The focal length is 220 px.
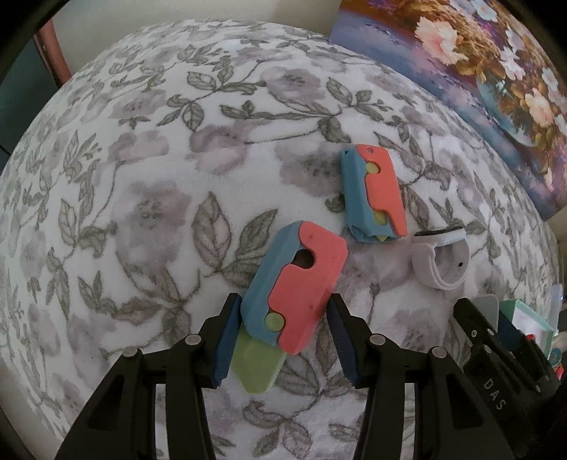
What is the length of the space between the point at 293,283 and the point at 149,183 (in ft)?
0.407

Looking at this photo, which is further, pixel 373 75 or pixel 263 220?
pixel 373 75

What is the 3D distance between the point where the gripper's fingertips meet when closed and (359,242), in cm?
6.3

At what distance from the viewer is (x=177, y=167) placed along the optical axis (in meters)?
0.139

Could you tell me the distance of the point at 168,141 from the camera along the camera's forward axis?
0.476 feet

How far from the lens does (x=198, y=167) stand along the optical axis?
0.462 ft

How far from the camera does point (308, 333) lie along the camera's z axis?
10.7 centimetres

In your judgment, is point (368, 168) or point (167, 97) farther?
point (167, 97)

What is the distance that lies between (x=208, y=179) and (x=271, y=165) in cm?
4.6

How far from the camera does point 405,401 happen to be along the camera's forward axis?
4.46 inches

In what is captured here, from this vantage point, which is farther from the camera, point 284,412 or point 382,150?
point 382,150

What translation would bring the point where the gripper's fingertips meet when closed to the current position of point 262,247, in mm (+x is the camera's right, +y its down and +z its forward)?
(-12, -32, 2)

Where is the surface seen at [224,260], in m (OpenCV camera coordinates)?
(-0.035, 0.010, 0.128)

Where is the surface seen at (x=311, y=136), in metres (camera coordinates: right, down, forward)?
(0.023, -0.085, 0.157)

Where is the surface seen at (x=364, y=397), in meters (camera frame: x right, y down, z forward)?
(0.056, 0.105, 0.113)

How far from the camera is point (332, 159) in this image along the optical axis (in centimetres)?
15.2

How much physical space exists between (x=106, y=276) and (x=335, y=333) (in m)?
0.151

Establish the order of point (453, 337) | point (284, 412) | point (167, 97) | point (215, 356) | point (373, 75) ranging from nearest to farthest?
point (215, 356) → point (284, 412) → point (453, 337) → point (167, 97) → point (373, 75)

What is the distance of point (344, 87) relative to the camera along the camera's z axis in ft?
0.603

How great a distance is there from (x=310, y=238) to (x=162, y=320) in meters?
0.103

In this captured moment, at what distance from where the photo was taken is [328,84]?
18.2 cm

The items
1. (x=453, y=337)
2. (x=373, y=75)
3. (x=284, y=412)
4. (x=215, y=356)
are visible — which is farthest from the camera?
(x=373, y=75)

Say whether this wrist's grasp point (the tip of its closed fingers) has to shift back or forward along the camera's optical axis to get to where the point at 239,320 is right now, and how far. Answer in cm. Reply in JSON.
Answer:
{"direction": "back", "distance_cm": 2.3}

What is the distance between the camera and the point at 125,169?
0.135m

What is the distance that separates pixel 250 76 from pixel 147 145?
0.125m

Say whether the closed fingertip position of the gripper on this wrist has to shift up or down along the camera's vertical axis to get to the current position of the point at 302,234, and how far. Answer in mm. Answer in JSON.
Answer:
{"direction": "up", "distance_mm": 39}

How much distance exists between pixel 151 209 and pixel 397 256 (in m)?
0.176
